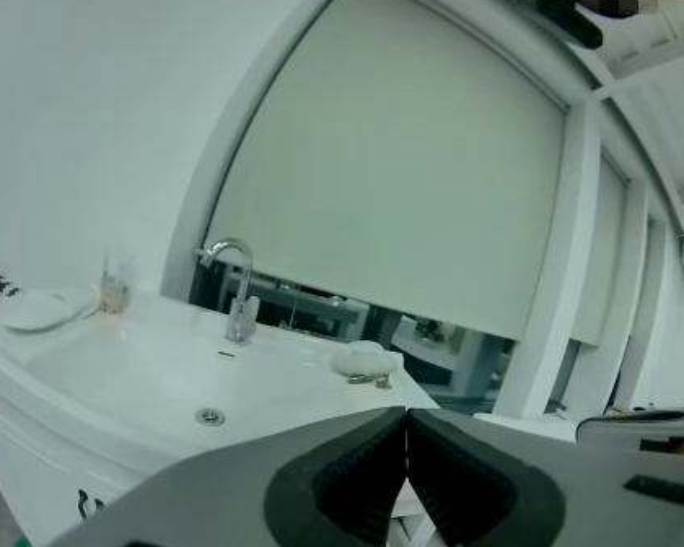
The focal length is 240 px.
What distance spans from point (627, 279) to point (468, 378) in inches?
60.54

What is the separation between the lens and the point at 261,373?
557mm

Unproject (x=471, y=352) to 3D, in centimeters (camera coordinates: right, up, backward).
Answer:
(84.1, -52.9, -141.5)

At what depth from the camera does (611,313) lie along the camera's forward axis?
116.0 cm

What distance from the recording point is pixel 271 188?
87.1 cm

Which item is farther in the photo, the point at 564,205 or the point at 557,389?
the point at 557,389

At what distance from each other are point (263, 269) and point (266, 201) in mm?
239

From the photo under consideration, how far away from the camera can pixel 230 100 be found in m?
0.68

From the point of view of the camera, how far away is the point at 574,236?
90.9 centimetres

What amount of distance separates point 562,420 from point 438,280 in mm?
1514

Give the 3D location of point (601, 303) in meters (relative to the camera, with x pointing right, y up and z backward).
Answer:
(1.895, -0.203, -1.172)

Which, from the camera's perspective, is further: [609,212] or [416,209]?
[609,212]

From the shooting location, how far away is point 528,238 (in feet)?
3.39

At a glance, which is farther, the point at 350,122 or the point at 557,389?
the point at 557,389

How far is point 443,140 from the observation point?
942 mm

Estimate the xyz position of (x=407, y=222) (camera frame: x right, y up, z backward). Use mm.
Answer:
(256, 208, -940)

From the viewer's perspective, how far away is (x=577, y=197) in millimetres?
918

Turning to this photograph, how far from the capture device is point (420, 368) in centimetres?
154.4

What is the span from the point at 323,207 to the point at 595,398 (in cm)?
227.7

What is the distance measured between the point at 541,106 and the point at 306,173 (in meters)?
1.45

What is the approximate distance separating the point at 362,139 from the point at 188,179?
2.023 ft
